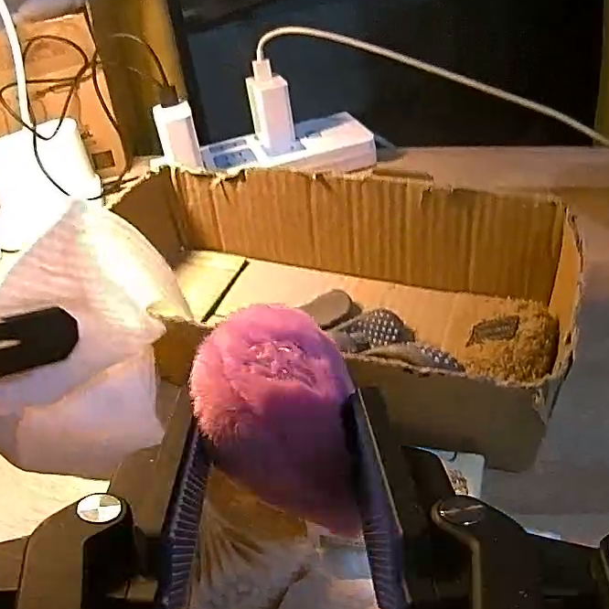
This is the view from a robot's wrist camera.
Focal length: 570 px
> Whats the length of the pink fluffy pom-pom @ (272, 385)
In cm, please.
roughly 4.4 centimetres
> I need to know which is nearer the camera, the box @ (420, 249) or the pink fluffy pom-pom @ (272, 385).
the pink fluffy pom-pom
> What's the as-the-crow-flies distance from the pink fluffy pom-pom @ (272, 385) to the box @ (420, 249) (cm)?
roughly 22.6 centimetres
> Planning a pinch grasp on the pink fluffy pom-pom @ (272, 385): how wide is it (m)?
roughly 0.029 metres
